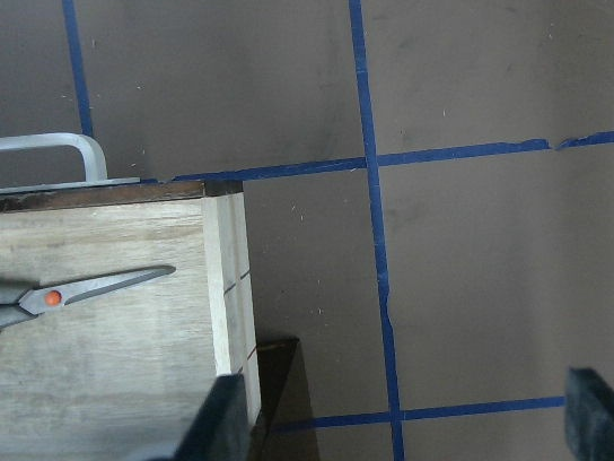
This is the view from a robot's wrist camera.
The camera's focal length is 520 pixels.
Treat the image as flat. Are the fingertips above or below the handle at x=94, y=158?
Below.
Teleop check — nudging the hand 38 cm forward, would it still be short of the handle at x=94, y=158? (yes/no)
No.
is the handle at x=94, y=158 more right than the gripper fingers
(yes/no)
No.
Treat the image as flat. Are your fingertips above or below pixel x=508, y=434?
Above.
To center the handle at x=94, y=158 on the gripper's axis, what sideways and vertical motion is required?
Left 17.4 cm, then up 6.1 cm.
